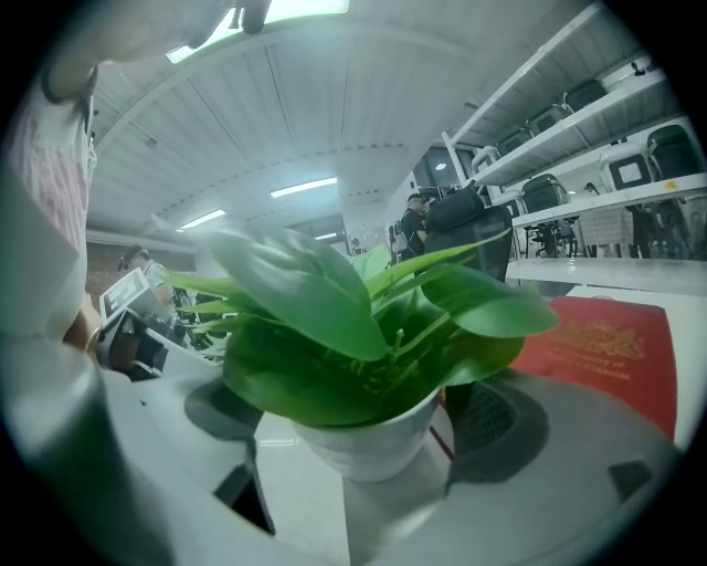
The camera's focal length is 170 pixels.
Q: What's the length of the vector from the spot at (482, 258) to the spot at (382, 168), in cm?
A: 395.6cm
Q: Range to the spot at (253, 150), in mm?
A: 2044mm
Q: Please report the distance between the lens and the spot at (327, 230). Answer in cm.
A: 494.2cm
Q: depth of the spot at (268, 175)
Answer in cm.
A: 281.1cm
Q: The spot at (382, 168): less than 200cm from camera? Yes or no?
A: no
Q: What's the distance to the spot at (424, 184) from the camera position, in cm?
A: 544.3cm
